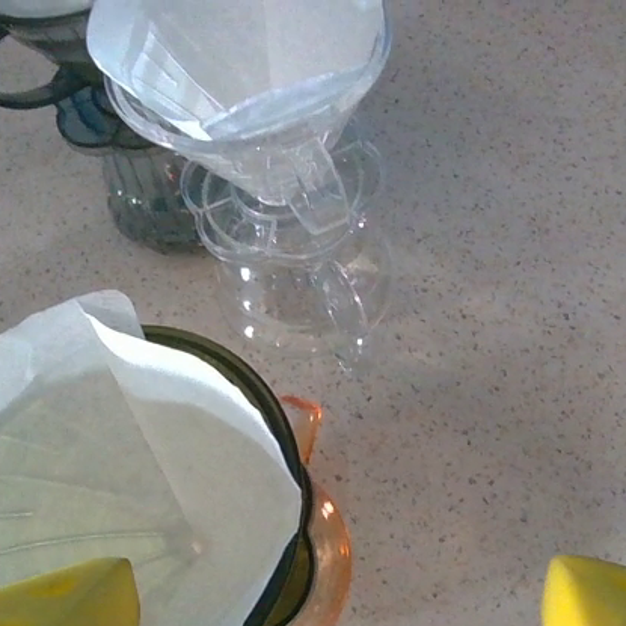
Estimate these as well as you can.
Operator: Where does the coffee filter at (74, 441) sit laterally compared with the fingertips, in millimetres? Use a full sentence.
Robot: The lateral offset of the coffee filter at (74, 441) from the gripper fingertips is 84 mm to the left.
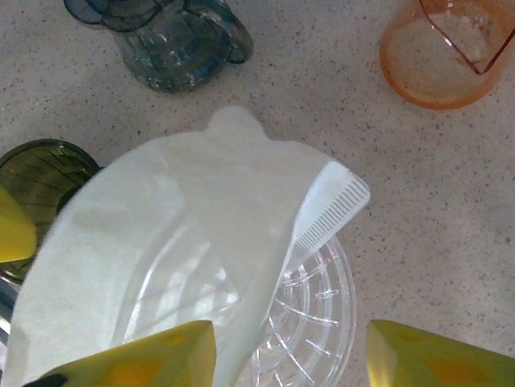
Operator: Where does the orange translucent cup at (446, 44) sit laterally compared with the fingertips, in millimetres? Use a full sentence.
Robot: The lateral offset of the orange translucent cup at (446, 44) from the gripper fingertips is 142 mm to the right.
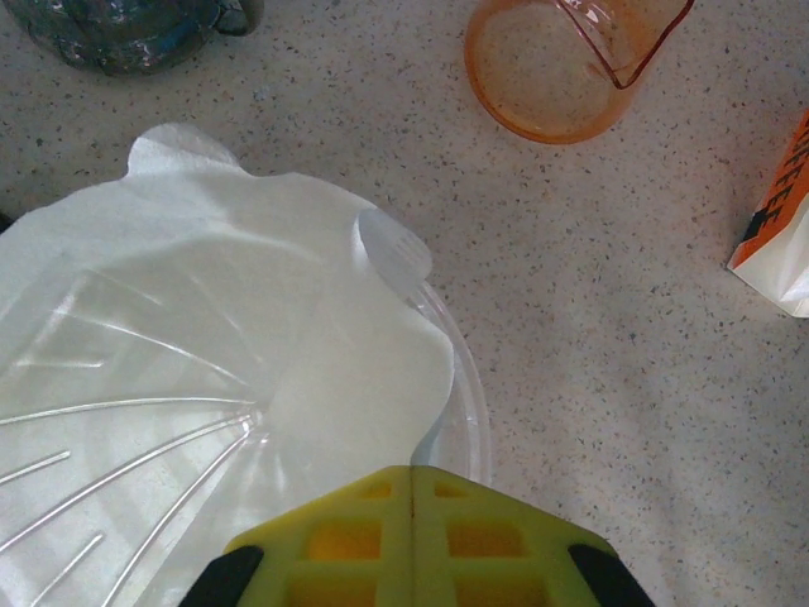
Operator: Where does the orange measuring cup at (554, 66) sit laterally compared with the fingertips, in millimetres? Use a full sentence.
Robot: The lateral offset of the orange measuring cup at (554, 66) from the gripper fingertips is 87 mm to the right.
